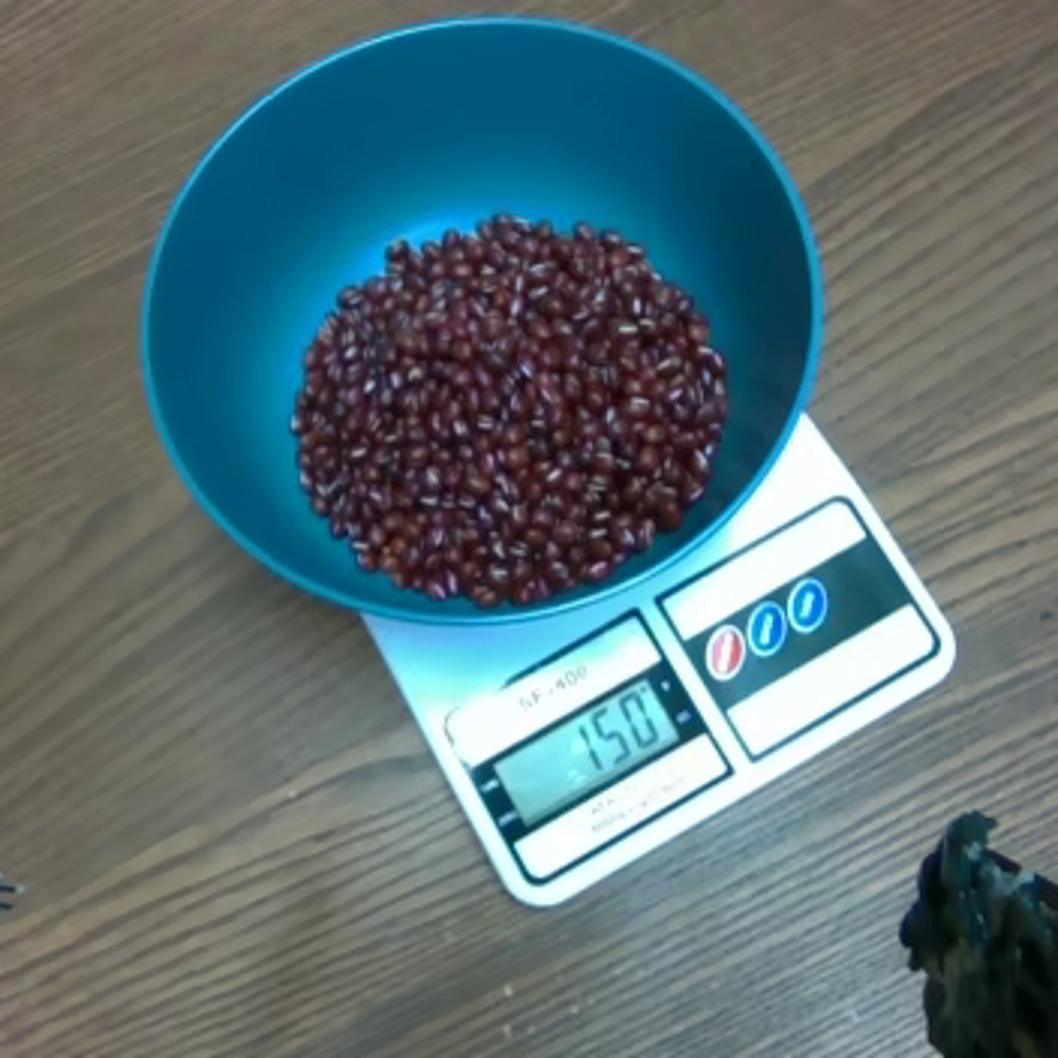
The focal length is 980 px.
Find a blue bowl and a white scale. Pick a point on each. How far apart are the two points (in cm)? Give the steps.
Blue bowl: at (473, 118), depth: about 28.7 cm
White scale: at (614, 716), depth: about 29.0 cm
Offset across the image: about 18.1 cm
Depth offset = 29.0 - 28.7 = 0.3 cm
Straight-line distance = sqrt(offset across the image^2 + depth offset^2) = sqrt(18.1^2 + 0.3^2) = 18.1 cm
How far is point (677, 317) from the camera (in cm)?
28.4
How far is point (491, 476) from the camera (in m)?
0.274
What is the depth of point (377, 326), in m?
0.303
